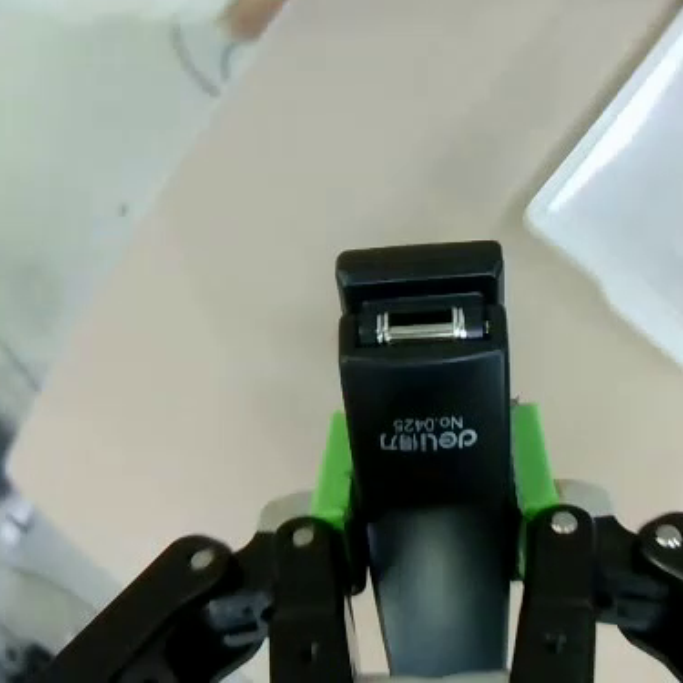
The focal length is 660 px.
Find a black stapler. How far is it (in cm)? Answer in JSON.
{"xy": [425, 412], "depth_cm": 10.6}
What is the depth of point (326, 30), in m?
0.437
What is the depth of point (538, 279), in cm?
43.1
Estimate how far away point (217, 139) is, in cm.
45.6
